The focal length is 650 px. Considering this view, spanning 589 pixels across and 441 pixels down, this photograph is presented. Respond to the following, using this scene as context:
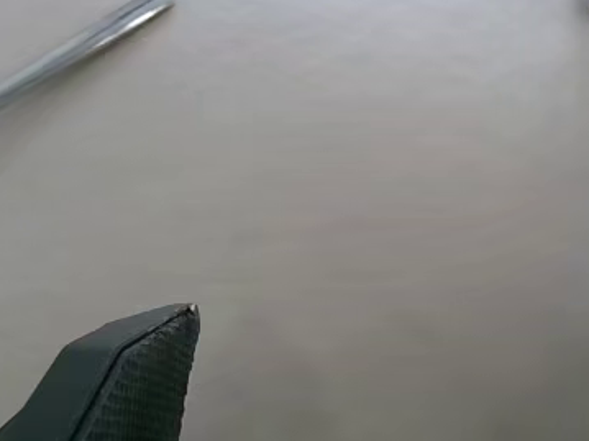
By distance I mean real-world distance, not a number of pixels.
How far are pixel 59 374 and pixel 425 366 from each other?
0.195ft

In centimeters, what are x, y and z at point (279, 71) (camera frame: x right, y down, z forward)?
(-0.4, -4.2, 19.0)

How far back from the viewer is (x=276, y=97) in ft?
0.590

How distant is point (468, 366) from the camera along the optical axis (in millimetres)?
106

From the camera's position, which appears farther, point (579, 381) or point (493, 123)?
point (493, 123)

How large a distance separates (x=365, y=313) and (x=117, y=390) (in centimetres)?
5.7

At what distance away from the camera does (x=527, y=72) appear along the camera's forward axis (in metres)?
0.170

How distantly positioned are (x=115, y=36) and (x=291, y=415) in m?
0.154

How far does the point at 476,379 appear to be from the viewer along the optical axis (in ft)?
0.339

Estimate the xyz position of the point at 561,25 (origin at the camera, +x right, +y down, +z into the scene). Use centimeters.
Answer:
(7.7, -5.6, 18.4)

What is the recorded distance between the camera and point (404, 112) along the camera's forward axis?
0.165 m

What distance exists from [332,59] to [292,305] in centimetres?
9.3

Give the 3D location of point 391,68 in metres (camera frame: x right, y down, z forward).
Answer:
(0.027, -0.042, 0.181)

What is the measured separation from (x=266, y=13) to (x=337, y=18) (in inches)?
0.95

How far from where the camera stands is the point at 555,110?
15.6cm

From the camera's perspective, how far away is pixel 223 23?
8.49 inches

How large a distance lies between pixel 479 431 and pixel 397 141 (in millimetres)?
80

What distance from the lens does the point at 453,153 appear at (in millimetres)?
150

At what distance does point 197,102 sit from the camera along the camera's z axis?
0.184 metres
